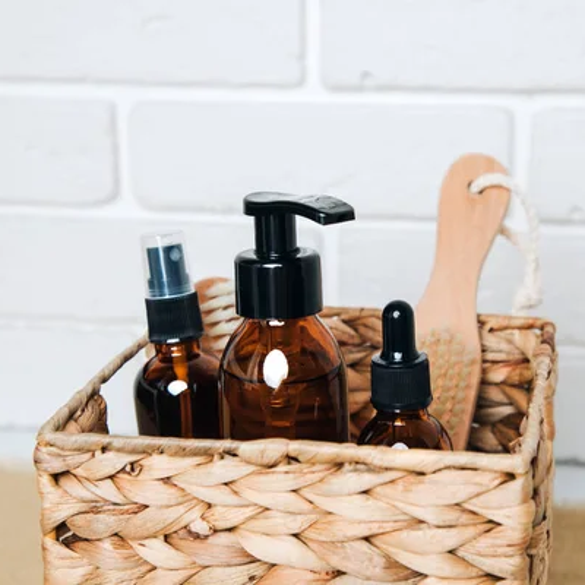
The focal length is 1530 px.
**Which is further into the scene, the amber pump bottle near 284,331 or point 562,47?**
Comparing point 562,47 and the amber pump bottle near 284,331, the more distant object is point 562,47.

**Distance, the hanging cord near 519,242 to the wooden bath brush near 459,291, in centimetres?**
From the hanging cord near 519,242 to the wooden bath brush near 459,291 it is 3.8 cm.

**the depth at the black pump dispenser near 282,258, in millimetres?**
The depth of the black pump dispenser near 282,258 is 629 mm.

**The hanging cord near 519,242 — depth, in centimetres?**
From where the picture was taken, the hanging cord near 519,242 is about 73.7 cm away.

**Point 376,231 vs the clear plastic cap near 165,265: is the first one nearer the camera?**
no

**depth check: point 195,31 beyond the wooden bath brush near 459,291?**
yes

